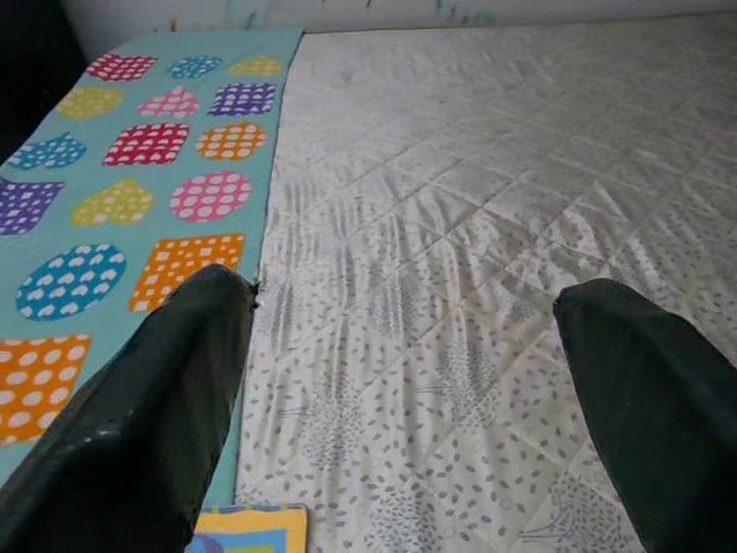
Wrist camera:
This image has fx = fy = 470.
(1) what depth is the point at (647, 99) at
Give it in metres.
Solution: 0.933 metres
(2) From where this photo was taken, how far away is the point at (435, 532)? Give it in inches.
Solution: 15.5 inches
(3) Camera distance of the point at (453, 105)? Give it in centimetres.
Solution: 93.0 centimetres
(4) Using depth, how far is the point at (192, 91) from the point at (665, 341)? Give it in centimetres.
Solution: 108.6 centimetres
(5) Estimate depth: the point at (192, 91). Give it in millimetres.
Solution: 995 millimetres
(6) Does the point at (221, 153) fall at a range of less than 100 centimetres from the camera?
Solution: yep
